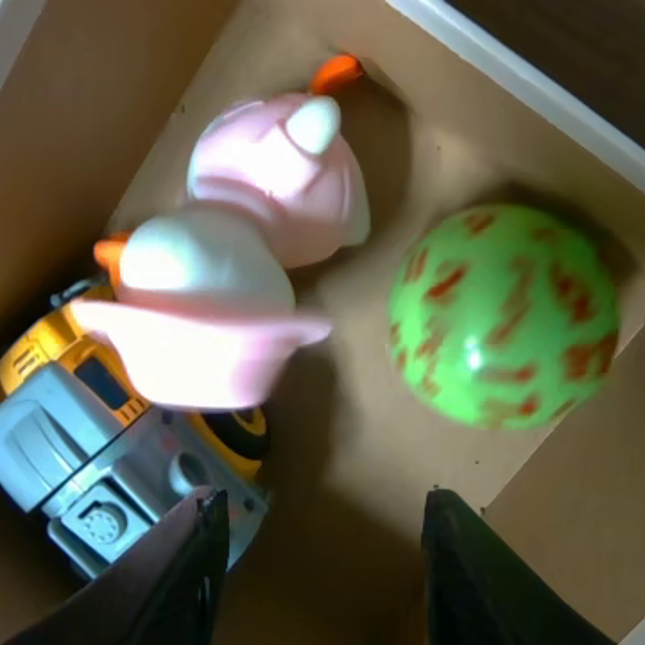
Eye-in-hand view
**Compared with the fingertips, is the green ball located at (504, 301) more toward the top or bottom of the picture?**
The green ball located at (504, 301) is closer to the top edge than the fingertips.

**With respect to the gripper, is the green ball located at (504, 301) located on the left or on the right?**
I'm going with right.

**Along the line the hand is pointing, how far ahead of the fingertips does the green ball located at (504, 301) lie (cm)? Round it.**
Around 7 cm to go.

